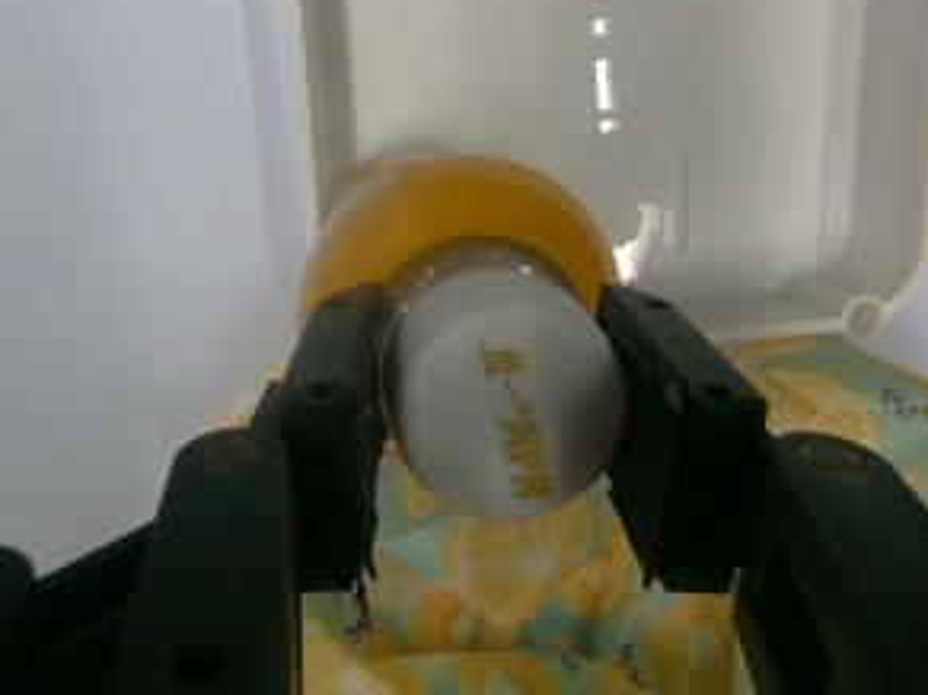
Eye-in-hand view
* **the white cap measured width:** 0.03 metres
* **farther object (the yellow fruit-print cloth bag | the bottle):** The yellow fruit-print cloth bag
